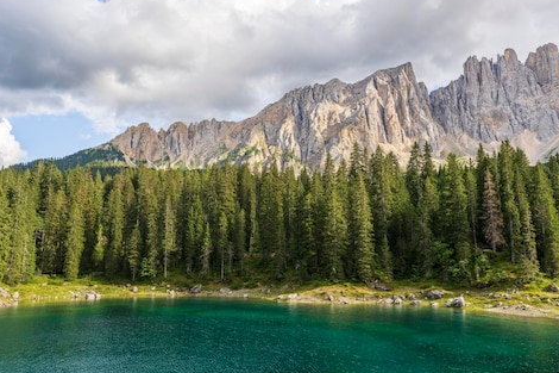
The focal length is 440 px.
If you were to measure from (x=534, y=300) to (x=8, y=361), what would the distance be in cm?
7706

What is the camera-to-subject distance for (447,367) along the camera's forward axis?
41.7 metres

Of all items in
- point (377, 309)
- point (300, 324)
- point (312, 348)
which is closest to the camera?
point (312, 348)

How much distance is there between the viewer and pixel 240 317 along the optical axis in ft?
238

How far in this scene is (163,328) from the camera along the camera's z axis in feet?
209

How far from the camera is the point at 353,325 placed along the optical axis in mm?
62951

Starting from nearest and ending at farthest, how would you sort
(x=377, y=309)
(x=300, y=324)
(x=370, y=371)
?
(x=370, y=371), (x=300, y=324), (x=377, y=309)

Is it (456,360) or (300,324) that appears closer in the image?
(456,360)

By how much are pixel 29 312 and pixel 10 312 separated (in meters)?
3.26

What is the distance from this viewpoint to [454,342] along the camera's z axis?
51.9 m

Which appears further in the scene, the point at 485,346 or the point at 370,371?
the point at 485,346

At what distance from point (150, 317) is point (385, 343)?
40293 millimetres

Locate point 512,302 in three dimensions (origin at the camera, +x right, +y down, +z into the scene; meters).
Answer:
(40.01, 19.92, 77.65)

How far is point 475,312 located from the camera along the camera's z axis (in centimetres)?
7438

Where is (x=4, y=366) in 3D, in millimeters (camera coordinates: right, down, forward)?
(-25696, 16797, 41603)

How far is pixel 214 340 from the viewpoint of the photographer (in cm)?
5522

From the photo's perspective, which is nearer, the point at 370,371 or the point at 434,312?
the point at 370,371

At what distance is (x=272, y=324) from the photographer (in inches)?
2568

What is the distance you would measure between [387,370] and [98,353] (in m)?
30.4

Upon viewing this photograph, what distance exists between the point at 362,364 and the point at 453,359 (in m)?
9.52

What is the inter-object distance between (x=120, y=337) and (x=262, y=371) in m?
24.4

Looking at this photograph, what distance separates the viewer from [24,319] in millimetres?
68653

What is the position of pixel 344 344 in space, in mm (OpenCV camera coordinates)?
(7335, 17969, 50989)
